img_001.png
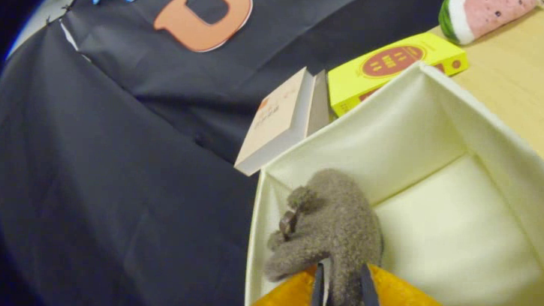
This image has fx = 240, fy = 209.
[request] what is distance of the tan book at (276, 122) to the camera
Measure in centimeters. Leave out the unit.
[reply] 46.9
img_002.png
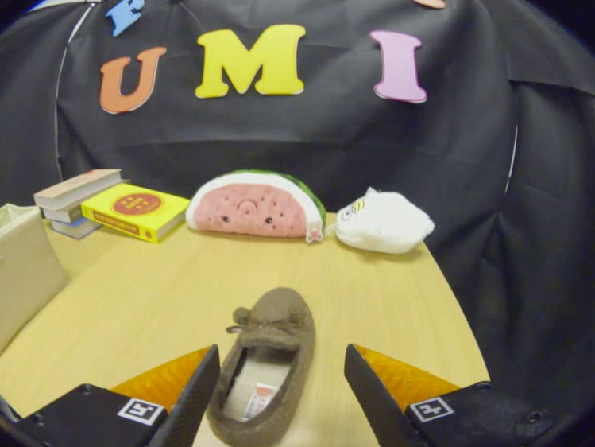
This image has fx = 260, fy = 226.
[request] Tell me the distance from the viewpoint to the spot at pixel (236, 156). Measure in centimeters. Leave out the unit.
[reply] 77.8
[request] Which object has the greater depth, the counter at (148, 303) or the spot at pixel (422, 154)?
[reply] spot at pixel (422, 154)
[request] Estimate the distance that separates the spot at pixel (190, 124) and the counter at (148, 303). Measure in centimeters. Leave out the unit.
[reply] 68.5
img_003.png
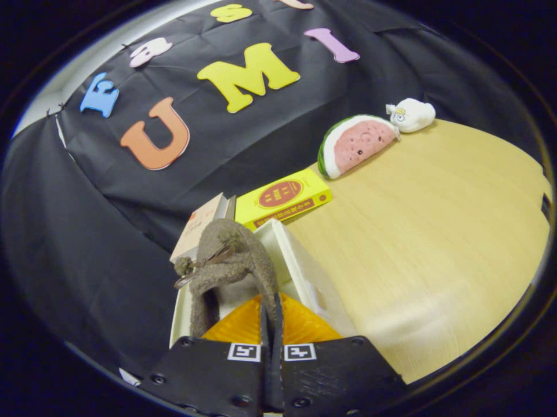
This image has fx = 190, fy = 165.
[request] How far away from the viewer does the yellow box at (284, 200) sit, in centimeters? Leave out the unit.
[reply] 48.2
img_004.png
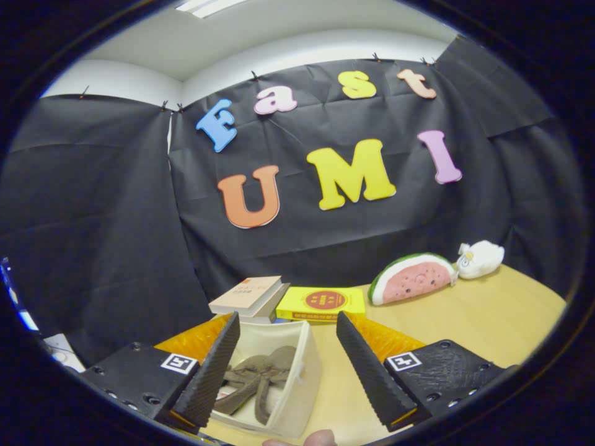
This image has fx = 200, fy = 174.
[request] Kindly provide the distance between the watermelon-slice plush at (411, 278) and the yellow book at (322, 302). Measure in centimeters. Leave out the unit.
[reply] 29.2
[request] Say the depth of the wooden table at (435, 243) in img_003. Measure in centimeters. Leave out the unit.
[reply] 22.1
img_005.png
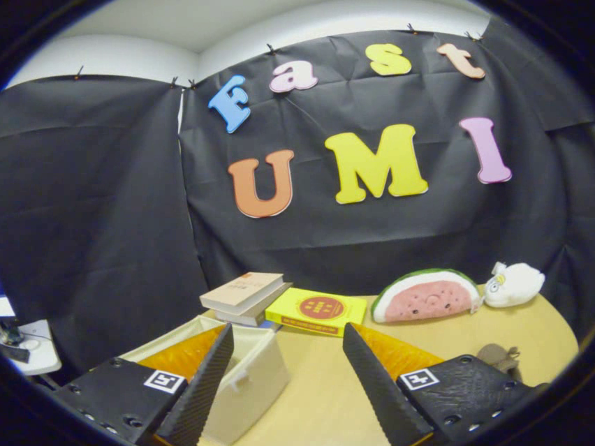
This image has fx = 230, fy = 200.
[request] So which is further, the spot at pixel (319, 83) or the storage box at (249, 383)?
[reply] spot at pixel (319, 83)
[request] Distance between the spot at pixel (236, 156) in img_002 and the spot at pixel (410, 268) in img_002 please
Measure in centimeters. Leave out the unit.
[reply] 62.7
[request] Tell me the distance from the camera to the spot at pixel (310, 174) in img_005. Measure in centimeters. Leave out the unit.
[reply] 89.3
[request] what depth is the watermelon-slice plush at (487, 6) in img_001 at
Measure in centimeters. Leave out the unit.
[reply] 23.9
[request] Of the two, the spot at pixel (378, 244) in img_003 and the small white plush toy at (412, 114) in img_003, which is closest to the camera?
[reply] spot at pixel (378, 244) in img_003
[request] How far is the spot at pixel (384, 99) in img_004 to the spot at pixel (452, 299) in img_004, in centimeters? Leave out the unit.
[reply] 105.5
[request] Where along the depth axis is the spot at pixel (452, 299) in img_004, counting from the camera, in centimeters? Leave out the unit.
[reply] 40.1
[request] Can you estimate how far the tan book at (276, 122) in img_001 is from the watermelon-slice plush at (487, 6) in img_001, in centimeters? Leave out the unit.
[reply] 52.6
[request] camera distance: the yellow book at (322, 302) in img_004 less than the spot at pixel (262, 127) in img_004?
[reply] yes
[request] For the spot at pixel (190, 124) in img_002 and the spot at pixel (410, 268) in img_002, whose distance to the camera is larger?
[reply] spot at pixel (190, 124) in img_002
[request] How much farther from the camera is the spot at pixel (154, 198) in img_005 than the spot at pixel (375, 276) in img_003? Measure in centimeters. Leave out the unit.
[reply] 70.0
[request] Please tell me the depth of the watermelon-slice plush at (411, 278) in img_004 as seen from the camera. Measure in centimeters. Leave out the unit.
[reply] 52.1
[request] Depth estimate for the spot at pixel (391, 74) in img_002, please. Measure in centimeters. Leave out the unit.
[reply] 60.6
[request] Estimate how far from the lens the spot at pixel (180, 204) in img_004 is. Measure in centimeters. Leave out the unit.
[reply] 99.9
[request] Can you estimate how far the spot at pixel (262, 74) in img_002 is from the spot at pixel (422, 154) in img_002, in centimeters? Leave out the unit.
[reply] 57.5
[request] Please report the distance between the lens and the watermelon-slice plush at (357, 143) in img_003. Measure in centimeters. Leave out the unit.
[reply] 47.5
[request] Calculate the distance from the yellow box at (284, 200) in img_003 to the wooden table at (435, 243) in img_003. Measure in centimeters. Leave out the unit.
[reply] 37.0
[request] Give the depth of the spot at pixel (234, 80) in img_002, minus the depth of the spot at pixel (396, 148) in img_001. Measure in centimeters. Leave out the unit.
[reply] 46.1
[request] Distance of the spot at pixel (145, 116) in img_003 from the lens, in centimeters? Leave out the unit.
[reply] 56.7
